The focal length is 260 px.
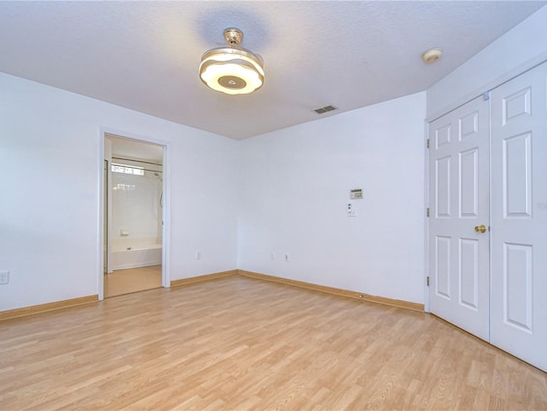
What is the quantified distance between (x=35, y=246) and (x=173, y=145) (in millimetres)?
2220

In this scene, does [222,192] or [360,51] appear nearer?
[360,51]

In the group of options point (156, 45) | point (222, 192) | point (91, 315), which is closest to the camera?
point (156, 45)

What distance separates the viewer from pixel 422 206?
3091 mm

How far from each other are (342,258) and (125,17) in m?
3.47

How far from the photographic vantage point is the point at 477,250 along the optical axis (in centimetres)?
244

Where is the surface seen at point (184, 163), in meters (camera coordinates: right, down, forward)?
(-1.50, -0.70, 4.31)

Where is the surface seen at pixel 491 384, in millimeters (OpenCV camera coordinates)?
(1381, 1136, 1728)

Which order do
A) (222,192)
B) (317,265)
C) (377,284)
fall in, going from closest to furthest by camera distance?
(377,284), (317,265), (222,192)

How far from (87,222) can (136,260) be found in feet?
8.96

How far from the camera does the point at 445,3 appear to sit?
6.04ft

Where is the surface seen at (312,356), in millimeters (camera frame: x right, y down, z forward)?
(292, 1147, 2010)

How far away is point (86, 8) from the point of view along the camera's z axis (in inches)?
71.4

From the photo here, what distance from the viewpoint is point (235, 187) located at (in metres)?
5.16

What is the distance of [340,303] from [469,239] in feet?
5.12

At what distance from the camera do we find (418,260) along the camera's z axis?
3.10 metres

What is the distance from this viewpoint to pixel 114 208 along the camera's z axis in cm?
590

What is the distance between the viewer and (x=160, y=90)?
3.04m

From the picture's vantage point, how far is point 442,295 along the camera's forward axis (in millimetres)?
2812

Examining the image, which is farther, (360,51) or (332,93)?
(332,93)

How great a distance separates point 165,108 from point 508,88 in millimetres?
3688

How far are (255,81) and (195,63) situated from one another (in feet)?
2.46

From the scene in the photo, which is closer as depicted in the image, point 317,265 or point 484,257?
point 484,257
